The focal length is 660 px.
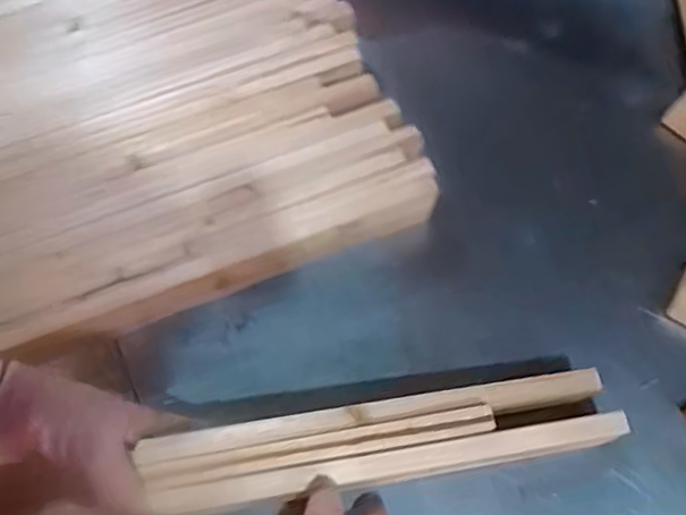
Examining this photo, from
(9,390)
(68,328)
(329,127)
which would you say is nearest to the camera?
(9,390)

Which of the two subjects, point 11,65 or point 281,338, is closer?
point 281,338

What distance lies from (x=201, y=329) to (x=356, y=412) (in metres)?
0.20

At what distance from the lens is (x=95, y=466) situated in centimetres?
49.5

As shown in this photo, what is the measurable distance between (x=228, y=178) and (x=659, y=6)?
54.5cm

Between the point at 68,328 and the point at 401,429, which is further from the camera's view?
the point at 68,328

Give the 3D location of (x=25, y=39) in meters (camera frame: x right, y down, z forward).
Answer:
(-0.343, -0.235, 0.711)

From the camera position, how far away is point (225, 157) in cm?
64.4

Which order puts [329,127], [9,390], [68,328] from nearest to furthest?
1. [9,390]
2. [68,328]
3. [329,127]

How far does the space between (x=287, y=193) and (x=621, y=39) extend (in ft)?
1.44

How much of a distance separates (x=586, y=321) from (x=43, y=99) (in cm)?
59.2

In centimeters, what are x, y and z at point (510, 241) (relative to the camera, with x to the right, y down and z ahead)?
(17.5, -1.7, 69.3)

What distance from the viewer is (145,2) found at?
0.72m

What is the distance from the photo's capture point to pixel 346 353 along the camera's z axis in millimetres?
619

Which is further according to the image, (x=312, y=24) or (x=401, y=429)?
(x=312, y=24)

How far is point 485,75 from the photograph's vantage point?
760mm

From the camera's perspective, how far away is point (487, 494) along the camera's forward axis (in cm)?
57.4

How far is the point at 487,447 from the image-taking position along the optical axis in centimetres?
53.0

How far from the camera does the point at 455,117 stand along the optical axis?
2.453 ft

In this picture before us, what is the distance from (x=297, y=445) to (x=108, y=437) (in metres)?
0.15

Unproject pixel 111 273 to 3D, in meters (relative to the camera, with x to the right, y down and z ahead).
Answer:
(-0.211, 0.015, 0.595)

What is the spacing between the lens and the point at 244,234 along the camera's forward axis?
24.10 inches

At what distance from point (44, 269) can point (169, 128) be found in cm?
18.3
